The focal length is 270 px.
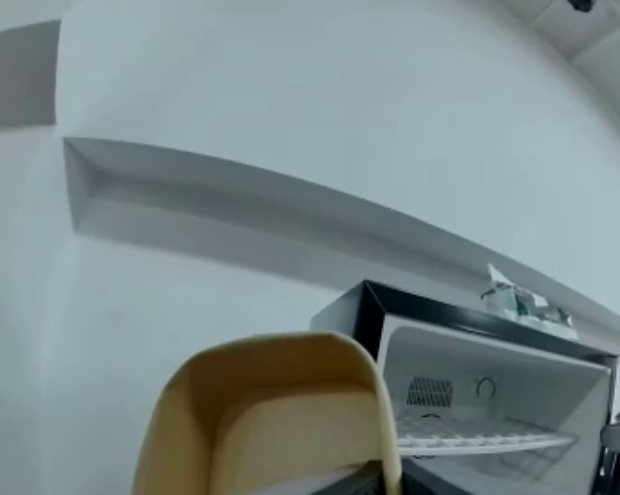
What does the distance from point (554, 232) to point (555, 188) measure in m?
0.18

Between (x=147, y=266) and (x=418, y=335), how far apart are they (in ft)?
1.98

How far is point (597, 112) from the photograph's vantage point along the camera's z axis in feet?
3.38

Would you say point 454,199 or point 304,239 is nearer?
point 454,199

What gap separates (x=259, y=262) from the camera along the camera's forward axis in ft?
2.09

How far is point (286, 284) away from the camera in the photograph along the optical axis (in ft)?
2.06

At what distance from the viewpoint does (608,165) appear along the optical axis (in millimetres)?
865

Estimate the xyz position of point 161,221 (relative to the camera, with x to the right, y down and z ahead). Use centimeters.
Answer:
(-33.8, -7.0, 64.7)

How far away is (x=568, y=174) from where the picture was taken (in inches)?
28.48

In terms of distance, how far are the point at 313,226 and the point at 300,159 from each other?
179 mm

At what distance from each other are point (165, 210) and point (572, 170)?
4.200 ft

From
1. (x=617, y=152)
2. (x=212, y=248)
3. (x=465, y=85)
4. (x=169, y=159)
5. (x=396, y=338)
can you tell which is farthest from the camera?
(x=617, y=152)

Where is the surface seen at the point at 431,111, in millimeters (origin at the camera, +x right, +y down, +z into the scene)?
(280, -363, 650)

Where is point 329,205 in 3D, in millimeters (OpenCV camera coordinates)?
(39, -89, 589)

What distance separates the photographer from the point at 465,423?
0.32 metres

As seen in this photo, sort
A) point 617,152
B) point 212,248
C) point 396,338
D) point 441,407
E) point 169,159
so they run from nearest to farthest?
point 396,338 < point 441,407 < point 169,159 < point 212,248 < point 617,152

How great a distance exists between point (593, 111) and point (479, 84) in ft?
3.50

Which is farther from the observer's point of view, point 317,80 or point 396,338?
point 317,80

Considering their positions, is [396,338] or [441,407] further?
[441,407]

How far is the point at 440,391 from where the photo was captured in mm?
374

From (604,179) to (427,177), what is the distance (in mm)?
1063

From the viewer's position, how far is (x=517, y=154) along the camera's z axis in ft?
2.22

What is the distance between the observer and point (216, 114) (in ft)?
1.83
